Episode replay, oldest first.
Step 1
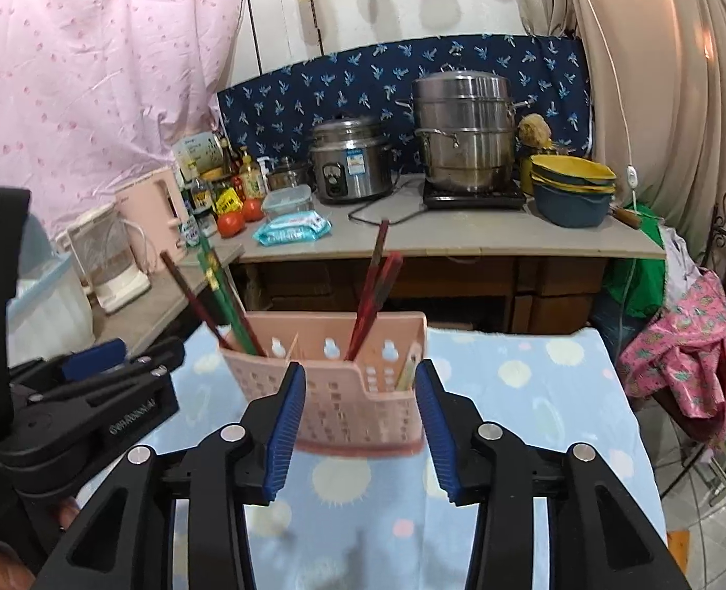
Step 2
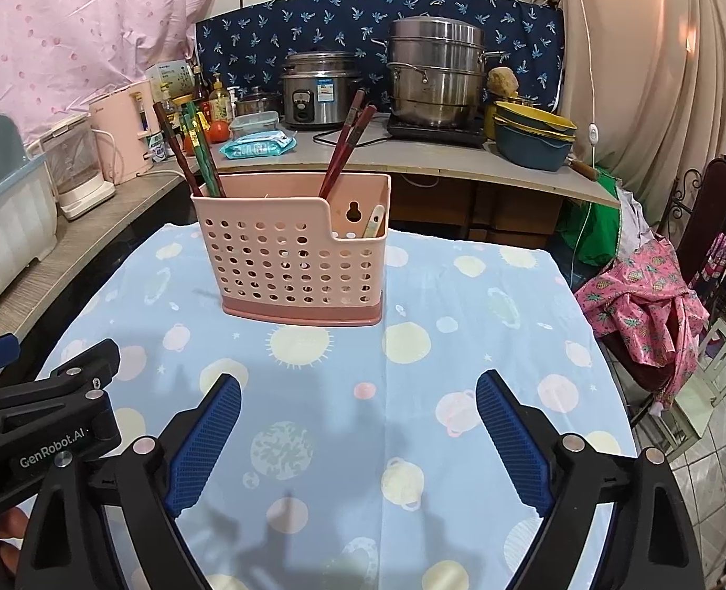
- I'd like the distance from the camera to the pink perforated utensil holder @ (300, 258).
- The pink perforated utensil holder @ (300, 258) is at a depth of 295 mm.
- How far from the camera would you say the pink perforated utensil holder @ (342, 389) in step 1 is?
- The pink perforated utensil holder @ (342, 389) in step 1 sits 262 mm from the camera.
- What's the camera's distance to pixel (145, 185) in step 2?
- Along the camera's viewing axis, pixel (145, 185) in step 2 is 583 mm out.
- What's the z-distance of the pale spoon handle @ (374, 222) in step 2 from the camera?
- In camera coordinates, the pale spoon handle @ (374, 222) in step 2 has a depth of 324 mm.
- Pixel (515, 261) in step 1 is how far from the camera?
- The depth of pixel (515, 261) in step 1 is 765 mm.
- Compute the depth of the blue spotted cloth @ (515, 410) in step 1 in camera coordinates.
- The distance from the camera to the blue spotted cloth @ (515, 410) in step 1 is 336 mm.
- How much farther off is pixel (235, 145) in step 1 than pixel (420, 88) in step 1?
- Behind pixel (420, 88) in step 1, at a greater camera distance, sits pixel (235, 145) in step 1, by 494 mm.
